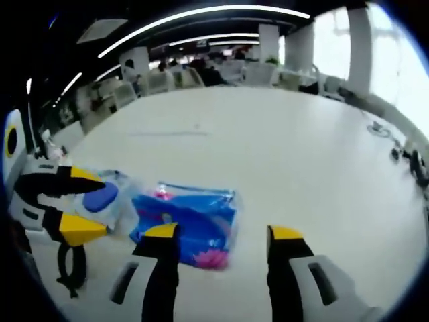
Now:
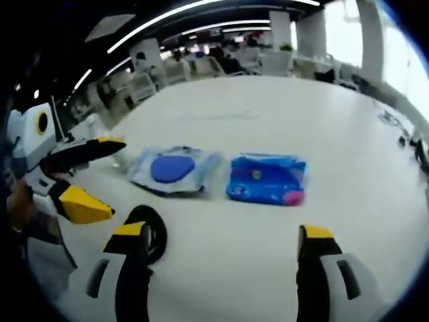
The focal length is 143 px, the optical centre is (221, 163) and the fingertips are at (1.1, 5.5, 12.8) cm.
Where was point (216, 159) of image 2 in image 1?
[134, 190]
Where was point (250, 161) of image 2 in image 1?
[156, 200]
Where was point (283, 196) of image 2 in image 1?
[196, 257]
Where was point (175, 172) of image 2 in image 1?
[99, 201]
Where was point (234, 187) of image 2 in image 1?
[139, 232]
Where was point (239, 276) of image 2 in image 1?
out of view
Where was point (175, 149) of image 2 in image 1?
[107, 173]
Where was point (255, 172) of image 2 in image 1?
[164, 215]
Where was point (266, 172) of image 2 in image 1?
[178, 216]
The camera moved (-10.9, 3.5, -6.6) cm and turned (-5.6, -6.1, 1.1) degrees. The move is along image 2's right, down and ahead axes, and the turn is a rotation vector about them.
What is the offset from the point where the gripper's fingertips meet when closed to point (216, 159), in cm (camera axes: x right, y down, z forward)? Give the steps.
In image 1: (134, 190)
Lens distortion: too large to triangulate
Depth ≈ 27.2 cm
Right of the camera = (x - centre x) * depth / focal length = (216 - 221) * 27.2 / 143 = -1.0 cm
Down from the camera = (y - centre y) * depth / focal length = (159 - 163) * 27.2 / 143 = -0.8 cm
Offset = (right, down, depth) - fingertips = (-1.0, -0.8, 27.2) - (1.1, 5.5, 12.8) = (-2.1, -6.3, 14.4) cm
Would the fingertips close on that exact spot? no
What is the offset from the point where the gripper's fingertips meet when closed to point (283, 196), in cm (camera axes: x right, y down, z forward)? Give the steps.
In image 1: (196, 257)
Lens distortion: too large to triangulate
Depth ≈ 20.6 cm
Right of the camera ≈ 9.8 cm
Down from the camera ≈ 5.2 cm
Offset = (right, down, depth) - fingertips = (9.8, 5.2, 20.6) - (1.1, 5.5, 12.8) = (8.7, -0.3, 7.8) cm
Would the fingertips close on that exact spot? no
